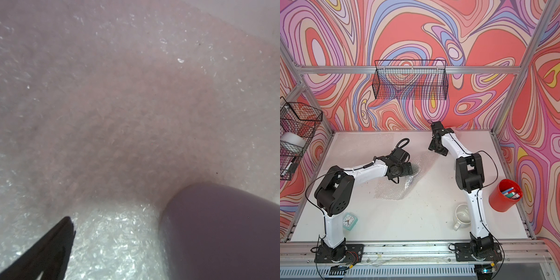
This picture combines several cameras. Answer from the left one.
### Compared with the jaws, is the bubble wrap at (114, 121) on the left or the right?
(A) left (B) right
A

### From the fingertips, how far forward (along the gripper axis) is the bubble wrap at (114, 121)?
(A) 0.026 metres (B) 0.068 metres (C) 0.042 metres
C

